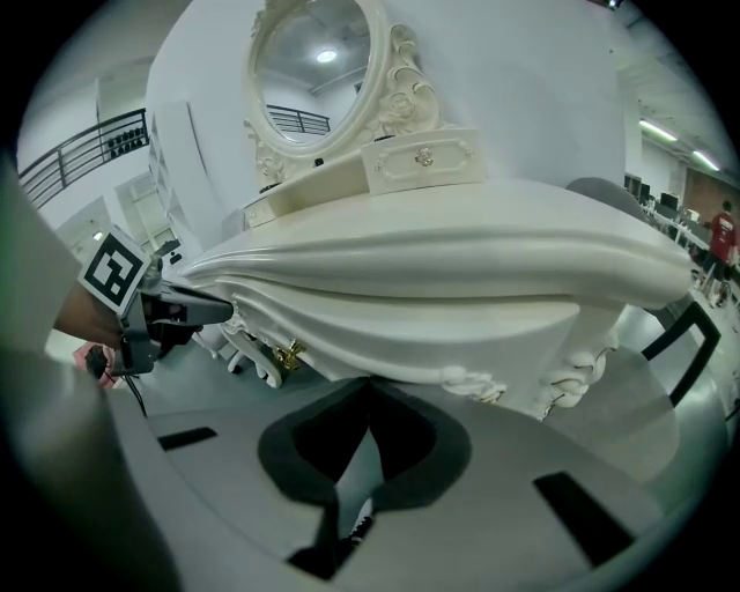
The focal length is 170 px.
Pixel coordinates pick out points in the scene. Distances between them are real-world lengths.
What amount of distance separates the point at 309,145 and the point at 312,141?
15mm

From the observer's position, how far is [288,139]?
0.436 metres

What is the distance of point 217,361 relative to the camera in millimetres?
1067

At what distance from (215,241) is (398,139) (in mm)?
1346

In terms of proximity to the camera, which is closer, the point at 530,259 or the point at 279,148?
the point at 530,259

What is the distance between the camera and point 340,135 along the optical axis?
368 millimetres

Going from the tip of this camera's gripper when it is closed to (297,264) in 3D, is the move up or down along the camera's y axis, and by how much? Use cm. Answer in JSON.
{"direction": "up", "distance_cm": 7.3}

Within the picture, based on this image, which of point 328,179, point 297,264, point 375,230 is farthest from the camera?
point 328,179

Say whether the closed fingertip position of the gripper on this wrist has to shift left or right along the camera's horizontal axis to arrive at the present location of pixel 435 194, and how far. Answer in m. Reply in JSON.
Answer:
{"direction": "right", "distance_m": 0.071}

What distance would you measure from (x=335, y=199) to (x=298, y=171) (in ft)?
0.569

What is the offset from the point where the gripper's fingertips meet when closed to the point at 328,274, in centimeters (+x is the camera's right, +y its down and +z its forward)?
(-1.6, -6.4, -0.9)

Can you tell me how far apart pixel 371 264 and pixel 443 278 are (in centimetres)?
3.1

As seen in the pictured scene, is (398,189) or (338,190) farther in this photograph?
(338,190)

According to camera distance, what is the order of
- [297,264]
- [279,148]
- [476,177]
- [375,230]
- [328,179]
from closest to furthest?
1. [375,230]
2. [297,264]
3. [476,177]
4. [328,179]
5. [279,148]

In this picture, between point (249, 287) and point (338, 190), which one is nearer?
point (249, 287)

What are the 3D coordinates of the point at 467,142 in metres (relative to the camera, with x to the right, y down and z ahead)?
(0.129, -0.198, 0.167)

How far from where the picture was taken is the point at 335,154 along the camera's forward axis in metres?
0.407

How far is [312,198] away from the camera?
50.1cm

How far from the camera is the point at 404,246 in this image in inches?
2.74

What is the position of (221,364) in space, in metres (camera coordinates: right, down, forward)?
(-1.116, 0.539, 1.030)

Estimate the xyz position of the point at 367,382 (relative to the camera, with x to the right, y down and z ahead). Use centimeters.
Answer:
(-0.1, 5.3, 9.8)

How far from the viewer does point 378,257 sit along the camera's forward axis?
7.4cm

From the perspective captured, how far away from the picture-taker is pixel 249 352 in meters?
0.672

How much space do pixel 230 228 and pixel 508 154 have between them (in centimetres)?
125.2

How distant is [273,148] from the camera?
0.451 metres

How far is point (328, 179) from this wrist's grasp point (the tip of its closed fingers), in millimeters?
469

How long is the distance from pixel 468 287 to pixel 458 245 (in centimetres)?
2.8
